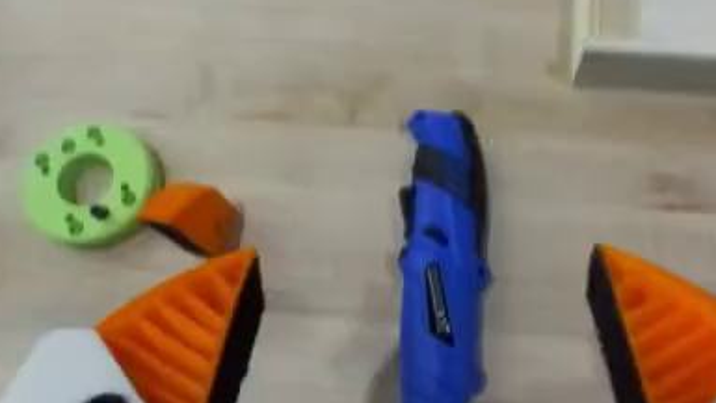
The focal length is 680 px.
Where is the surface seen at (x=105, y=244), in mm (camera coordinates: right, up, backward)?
(-167, -29, -466)

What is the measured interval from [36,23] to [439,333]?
1.286 feet

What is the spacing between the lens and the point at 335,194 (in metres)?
0.47

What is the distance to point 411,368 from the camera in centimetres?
38.4

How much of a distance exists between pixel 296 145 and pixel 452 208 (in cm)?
12.9

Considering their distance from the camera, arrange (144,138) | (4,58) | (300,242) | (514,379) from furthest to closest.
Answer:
(4,58) → (144,138) → (300,242) → (514,379)

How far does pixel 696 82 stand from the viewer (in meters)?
0.45

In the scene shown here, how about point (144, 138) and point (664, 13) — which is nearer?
point (664, 13)

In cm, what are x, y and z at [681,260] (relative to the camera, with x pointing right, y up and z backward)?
(21.0, -3.9, -42.5)

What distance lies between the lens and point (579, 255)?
43.5cm

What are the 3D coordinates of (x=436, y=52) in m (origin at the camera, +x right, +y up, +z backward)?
(0.057, 0.108, -0.497)

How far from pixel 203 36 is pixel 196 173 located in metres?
0.11

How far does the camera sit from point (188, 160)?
489 millimetres

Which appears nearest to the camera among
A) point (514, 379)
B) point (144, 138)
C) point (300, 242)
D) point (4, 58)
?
point (514, 379)

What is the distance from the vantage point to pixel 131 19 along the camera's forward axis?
21.08 inches

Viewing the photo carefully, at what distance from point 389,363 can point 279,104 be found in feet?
0.66

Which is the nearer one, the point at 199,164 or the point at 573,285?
the point at 573,285

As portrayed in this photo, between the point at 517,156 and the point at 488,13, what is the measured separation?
4.58 inches

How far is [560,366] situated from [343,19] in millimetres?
294

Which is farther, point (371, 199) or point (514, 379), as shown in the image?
point (371, 199)

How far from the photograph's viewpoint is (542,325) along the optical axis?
16.66 inches

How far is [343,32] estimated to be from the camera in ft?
1.68

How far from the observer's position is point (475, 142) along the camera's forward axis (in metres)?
0.44
